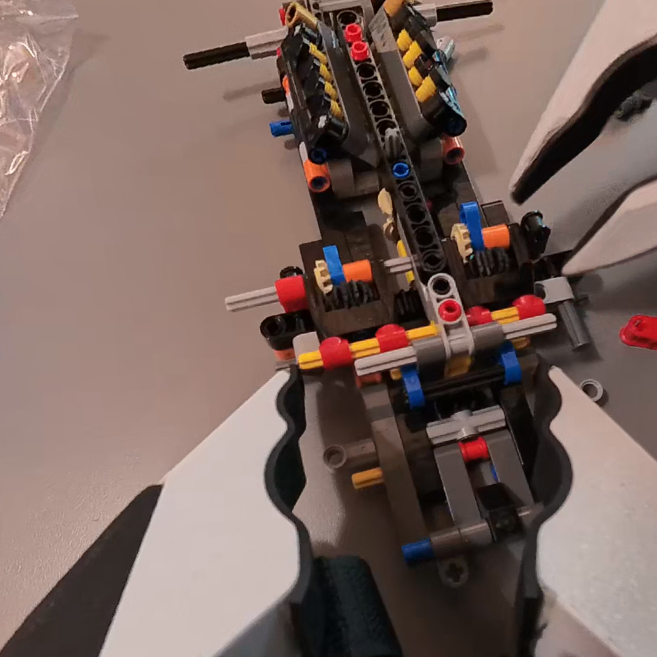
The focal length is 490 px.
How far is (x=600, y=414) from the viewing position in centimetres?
9.7

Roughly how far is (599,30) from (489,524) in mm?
127

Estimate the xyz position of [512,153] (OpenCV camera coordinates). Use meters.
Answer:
(0.072, -0.064, 0.192)

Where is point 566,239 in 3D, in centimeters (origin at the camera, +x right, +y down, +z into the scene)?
(8.5, -3.0, 17.1)

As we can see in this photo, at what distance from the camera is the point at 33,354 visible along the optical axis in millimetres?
194

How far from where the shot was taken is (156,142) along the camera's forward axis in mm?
227

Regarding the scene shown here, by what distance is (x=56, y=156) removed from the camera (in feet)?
0.766

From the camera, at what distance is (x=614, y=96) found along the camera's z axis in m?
0.132

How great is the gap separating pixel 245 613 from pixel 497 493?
84 mm

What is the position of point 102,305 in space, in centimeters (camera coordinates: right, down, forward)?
(-7.6, -0.4, 19.7)

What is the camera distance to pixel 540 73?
20.6cm

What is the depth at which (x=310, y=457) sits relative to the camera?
0.511ft

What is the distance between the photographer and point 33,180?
9.04 inches

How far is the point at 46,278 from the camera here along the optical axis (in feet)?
0.681
